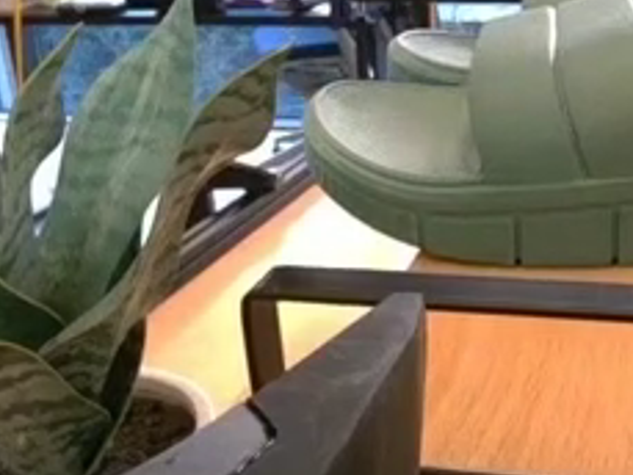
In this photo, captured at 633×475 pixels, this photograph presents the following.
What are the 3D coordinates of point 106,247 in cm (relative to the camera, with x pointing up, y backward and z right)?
(-0.2, -29.1, -6.2)

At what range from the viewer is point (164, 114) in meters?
0.279

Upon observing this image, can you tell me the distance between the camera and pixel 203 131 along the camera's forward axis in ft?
0.779

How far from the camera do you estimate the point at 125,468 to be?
32.1cm

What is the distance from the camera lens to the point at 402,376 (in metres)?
0.087

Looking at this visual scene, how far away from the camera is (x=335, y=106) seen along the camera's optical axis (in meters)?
0.284

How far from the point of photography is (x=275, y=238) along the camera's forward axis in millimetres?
635

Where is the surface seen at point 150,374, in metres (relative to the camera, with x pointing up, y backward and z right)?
(-0.051, -0.360, -0.060)

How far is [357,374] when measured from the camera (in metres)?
0.083

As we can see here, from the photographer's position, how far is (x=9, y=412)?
10.53 inches

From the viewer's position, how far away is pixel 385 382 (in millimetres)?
81
